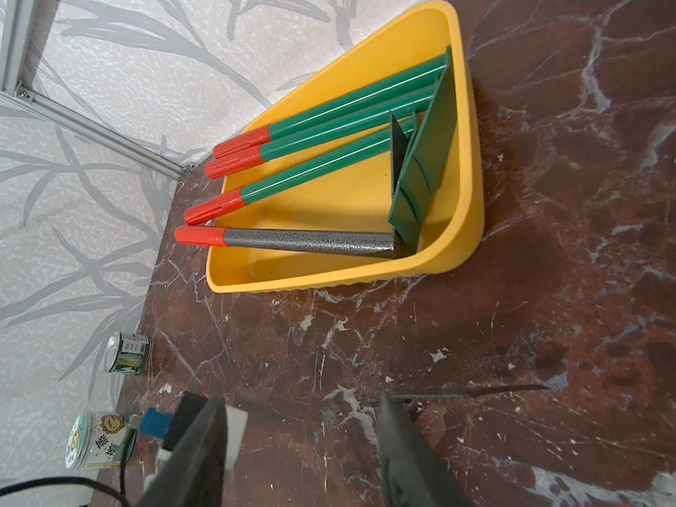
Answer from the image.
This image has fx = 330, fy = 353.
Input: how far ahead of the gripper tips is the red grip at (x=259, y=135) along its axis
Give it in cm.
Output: The red grip at (x=259, y=135) is 39.4 cm ahead.
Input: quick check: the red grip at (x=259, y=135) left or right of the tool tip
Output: I'm going with left.
